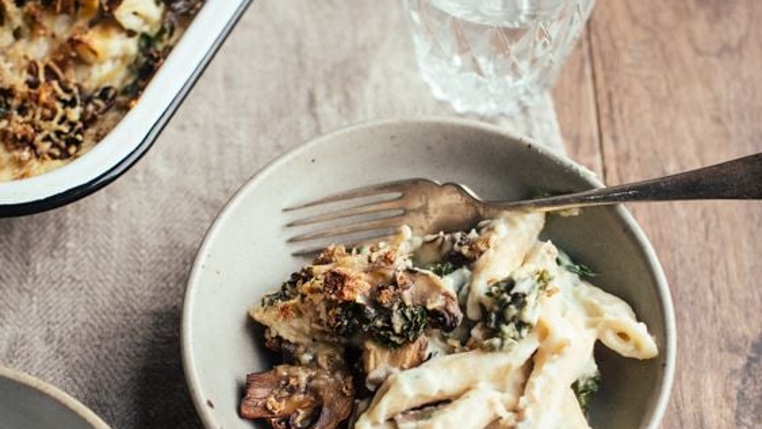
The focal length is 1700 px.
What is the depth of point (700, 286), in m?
0.648
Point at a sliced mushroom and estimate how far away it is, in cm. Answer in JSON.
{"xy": [299, 399], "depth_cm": 57.8}
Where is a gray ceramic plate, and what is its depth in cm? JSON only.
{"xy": [268, 263], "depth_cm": 61.9}
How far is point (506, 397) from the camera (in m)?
0.563
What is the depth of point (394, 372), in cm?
56.7
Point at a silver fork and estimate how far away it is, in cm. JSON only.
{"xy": [470, 210], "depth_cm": 61.1}
